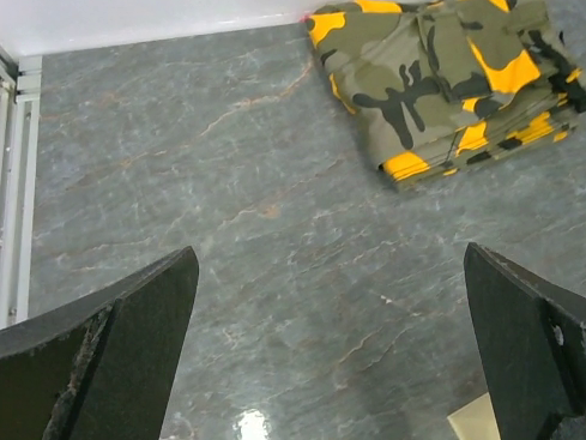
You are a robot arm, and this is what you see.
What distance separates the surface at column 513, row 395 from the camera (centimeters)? 10.8 centimeters
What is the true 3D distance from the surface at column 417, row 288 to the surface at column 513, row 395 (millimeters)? 397 millimeters
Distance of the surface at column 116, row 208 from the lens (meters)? 0.545 meters
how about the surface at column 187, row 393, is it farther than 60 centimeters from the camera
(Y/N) N
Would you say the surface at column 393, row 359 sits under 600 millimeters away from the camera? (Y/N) Y
